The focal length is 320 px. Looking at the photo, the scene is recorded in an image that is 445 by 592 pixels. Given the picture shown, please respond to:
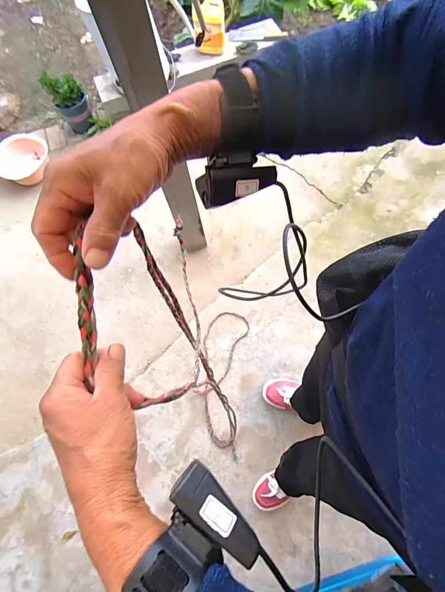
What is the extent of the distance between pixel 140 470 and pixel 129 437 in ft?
3.244

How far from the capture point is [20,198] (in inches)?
57.75

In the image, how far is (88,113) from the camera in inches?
58.98

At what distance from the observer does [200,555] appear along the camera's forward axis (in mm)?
209

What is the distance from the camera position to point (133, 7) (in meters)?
0.557

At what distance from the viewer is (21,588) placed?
1.001 metres

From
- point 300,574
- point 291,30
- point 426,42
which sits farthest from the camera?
point 291,30

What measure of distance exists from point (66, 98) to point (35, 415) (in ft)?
4.455

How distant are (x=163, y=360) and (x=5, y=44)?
1.986 m

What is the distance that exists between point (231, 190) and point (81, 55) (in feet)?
6.724

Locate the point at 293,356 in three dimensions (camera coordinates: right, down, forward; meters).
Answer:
(0.274, 0.236, 1.240)

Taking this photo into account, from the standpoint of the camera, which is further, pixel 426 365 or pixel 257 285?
pixel 257 285

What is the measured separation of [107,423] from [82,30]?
2236 mm

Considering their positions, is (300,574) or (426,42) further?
(300,574)

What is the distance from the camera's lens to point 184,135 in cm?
24.1

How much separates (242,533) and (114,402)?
0.421 feet

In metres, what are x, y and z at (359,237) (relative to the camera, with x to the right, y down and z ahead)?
(0.571, -0.242, 1.332)

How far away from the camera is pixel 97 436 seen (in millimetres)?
225

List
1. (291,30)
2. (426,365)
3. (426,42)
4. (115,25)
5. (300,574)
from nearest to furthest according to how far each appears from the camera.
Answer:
(426,365), (426,42), (115,25), (300,574), (291,30)

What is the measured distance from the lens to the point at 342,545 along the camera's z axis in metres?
1.004

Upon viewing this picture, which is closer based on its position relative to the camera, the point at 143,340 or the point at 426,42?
the point at 426,42

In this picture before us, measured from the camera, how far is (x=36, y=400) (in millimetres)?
1226

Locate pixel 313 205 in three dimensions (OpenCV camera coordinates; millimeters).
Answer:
(407, -405, 1427)
